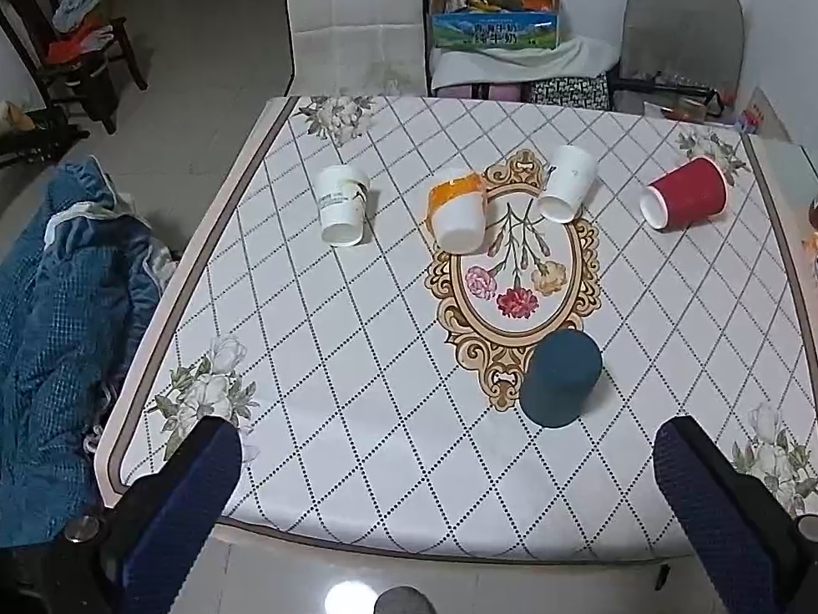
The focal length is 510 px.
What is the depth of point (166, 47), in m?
2.546
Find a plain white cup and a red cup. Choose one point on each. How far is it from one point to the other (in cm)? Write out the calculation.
Plain white cup: at (573, 175), depth ≈ 66.1 cm
Red cup: at (689, 195), depth ≈ 63.9 cm
Offset across the image ≈ 16.4 cm
Depth offset = 66.1 − 63.9 = 2.2 cm
Straight-line distance = √(offset across the image² + depth offset²) = √(16.4² + 2.2²) = 16.5 cm
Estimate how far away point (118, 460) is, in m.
0.476
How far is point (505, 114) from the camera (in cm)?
83.5
